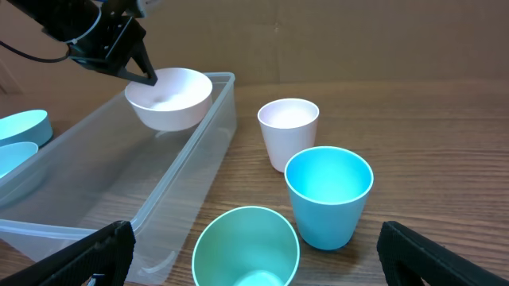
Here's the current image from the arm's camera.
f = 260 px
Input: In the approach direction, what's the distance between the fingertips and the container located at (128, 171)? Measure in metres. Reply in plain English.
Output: The fingertips would draw even with the container located at (128, 171) after a forward move of 0.280 metres.
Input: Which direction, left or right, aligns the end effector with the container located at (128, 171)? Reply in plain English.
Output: Horizontally, the container located at (128, 171) is offset from the gripper to the left.
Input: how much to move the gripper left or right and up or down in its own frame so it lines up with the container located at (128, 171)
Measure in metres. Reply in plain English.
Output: To center the container located at (128, 171) on the tool axis, the gripper moves 0.199 metres to the left and 0.143 metres down.
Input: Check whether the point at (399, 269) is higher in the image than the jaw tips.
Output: No.
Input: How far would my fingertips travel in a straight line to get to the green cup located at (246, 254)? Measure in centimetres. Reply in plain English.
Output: The gap between the jaw tips and the green cup located at (246, 254) is about 15.1 centimetres.
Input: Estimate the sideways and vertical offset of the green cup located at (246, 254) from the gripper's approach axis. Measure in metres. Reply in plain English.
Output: In the gripper frame, pointing the fingers straight at the green cup located at (246, 254) calls for a shift of 0.005 metres to the left and 0.116 metres down.
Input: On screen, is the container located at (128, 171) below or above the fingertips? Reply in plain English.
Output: In the frame, the container located at (128, 171) is above the fingertips.
